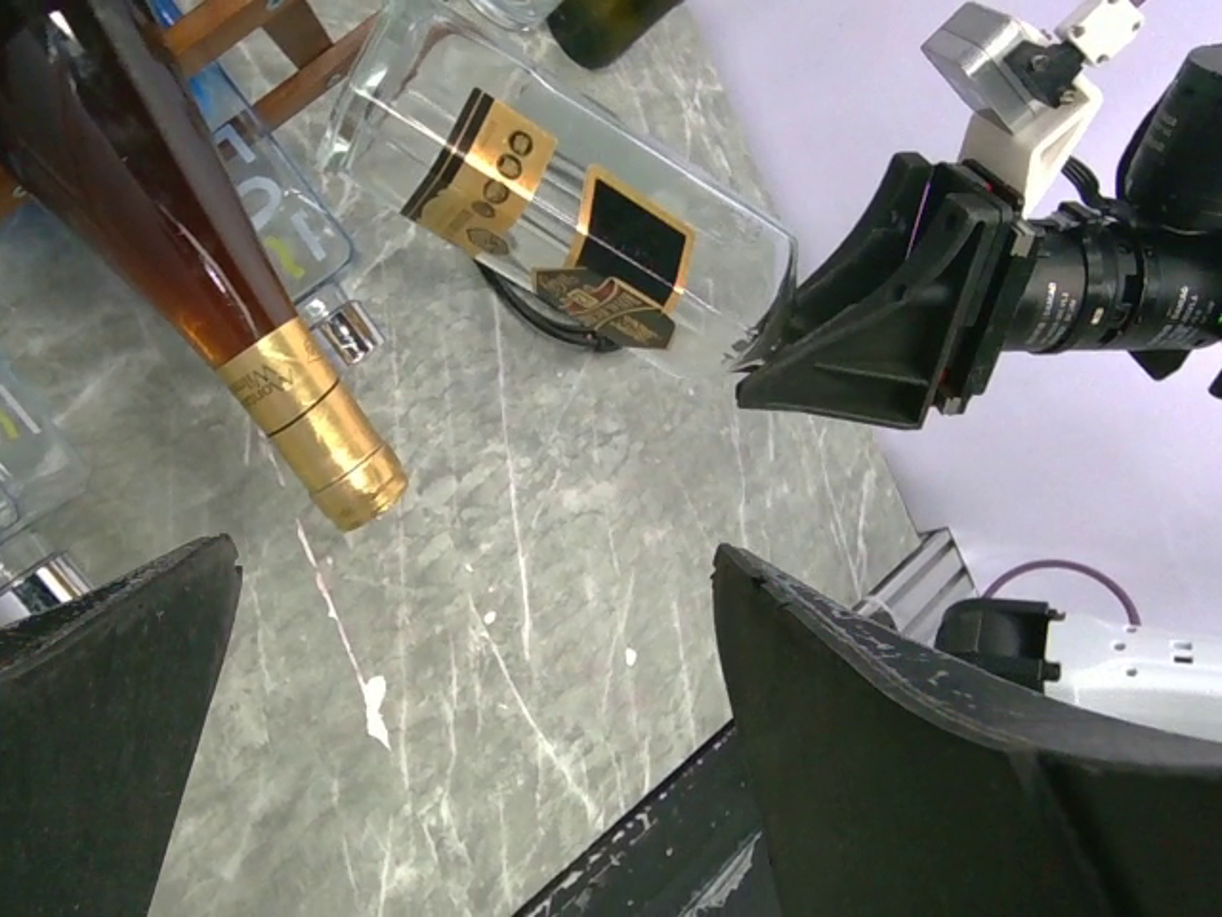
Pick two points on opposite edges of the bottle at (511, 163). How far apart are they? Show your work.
Actual span ~ 18.5 cm
Edges: (353, 67), (766, 318)
Apparent span = sqrt((766 - 353)**2 + (318 - 67)**2) = 483 px
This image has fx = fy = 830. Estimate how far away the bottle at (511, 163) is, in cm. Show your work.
Depth = focal length * actual span / apparent span = 830 * 18.5 / 483 = 31.8 cm
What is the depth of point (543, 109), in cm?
31.1
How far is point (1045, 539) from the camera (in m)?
0.76
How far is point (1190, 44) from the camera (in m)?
0.61
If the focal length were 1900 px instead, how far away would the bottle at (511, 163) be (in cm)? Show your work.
Depth = focal length * actual span / apparent span = 1900 * 18.5 / 483 = 72.8 cm
